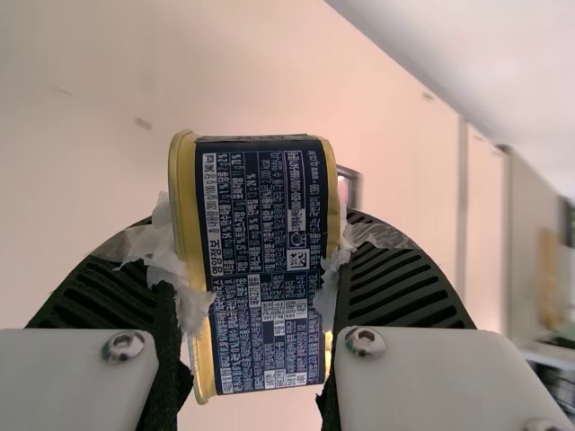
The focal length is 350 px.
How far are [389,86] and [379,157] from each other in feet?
0.396

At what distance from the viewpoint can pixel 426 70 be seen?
62.0cm

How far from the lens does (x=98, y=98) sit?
26.3cm

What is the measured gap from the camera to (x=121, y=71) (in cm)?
27.5

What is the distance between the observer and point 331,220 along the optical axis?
10.5cm

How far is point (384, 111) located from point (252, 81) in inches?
10.05

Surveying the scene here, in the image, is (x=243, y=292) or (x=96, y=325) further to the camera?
(x=243, y=292)

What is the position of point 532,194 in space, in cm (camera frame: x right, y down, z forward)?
(79.7, -5.0, 113.0)

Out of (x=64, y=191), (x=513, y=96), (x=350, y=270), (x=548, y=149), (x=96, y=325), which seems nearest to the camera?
(x=96, y=325)

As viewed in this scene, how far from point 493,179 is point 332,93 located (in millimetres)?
632

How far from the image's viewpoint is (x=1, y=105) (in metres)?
0.224

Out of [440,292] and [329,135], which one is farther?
[329,135]

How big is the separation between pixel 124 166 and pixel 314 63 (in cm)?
26.7

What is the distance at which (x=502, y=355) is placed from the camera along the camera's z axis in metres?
0.065

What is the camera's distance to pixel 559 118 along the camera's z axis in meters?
0.731

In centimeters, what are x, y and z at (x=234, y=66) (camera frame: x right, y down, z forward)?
(-5.3, -14.3, 35.0)

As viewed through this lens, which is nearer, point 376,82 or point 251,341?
point 251,341

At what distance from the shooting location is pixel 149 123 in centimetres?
29.0

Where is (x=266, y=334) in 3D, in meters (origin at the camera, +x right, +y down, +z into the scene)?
(-0.007, 0.040, 0.111)

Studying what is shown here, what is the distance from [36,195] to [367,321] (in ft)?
0.811

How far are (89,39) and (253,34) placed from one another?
16.6 cm

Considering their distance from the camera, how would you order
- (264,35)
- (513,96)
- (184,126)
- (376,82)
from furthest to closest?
(513,96), (376,82), (264,35), (184,126)

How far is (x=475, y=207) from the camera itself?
2.576ft
